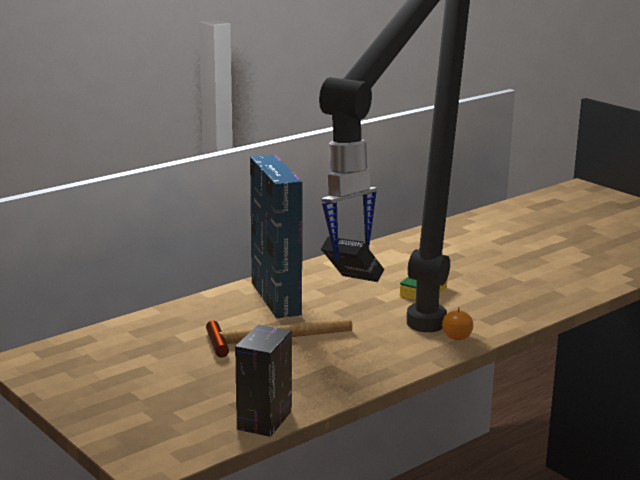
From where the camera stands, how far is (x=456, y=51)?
2.09 metres

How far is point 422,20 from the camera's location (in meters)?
1.95

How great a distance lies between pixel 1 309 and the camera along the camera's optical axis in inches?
94.46

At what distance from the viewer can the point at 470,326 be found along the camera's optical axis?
2.17 metres

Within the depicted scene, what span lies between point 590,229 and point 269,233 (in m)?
0.93

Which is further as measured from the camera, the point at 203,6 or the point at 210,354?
the point at 203,6

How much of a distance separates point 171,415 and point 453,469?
1.75m

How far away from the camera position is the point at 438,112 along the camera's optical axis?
6.956 feet

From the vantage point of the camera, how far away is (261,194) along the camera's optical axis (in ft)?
7.48

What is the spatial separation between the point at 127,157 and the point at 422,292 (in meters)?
3.29

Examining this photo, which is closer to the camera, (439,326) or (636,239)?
(439,326)

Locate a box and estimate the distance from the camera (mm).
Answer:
(263, 380), 1818 mm

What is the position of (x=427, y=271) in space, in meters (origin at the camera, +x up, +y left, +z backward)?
(-0.061, -0.209, -2.182)

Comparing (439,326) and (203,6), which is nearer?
(439,326)

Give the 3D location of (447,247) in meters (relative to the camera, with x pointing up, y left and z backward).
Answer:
(-0.018, -0.301, -2.651)

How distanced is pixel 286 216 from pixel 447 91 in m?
0.40

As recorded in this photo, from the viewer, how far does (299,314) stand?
7.509 ft

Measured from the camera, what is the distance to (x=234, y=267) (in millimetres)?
2785
